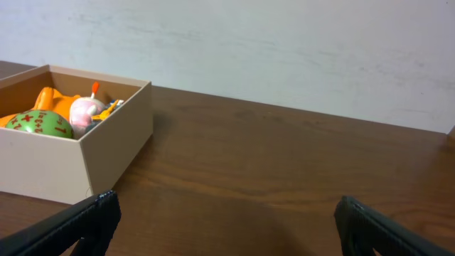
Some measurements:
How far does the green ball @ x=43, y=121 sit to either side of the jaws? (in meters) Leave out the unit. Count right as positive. -0.213
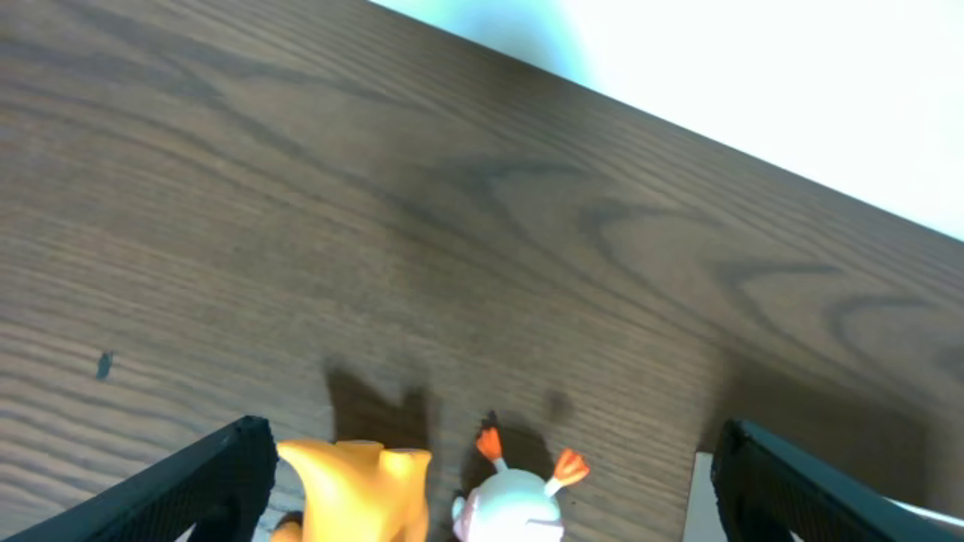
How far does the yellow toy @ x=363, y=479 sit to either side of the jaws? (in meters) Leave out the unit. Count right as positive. -0.056
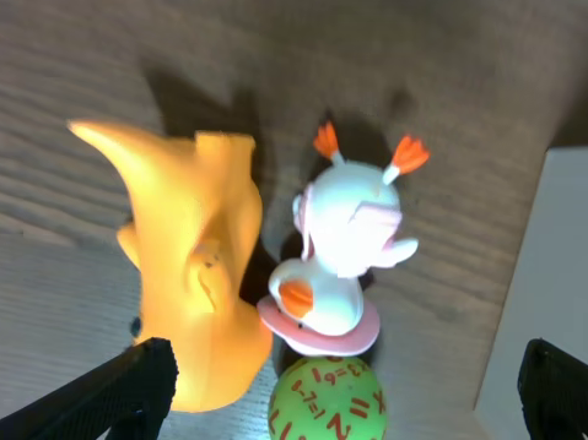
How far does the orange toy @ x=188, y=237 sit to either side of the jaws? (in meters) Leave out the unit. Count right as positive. -0.065
